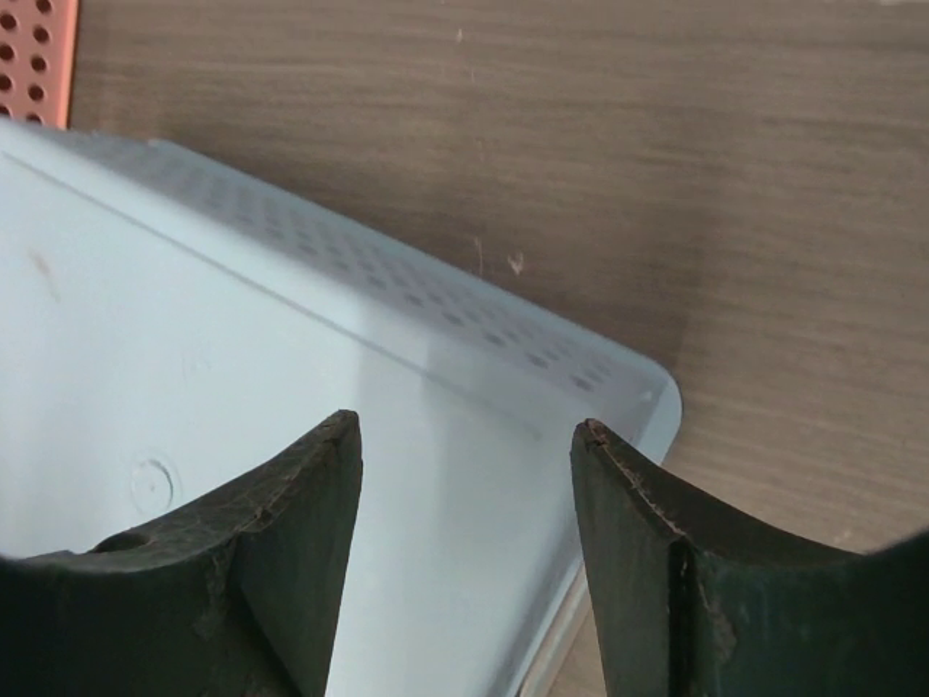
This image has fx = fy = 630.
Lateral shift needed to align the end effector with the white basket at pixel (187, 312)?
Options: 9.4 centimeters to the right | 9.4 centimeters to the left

9.4 centimeters to the left

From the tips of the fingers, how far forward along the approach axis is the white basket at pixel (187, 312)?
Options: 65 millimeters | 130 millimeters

65 millimeters

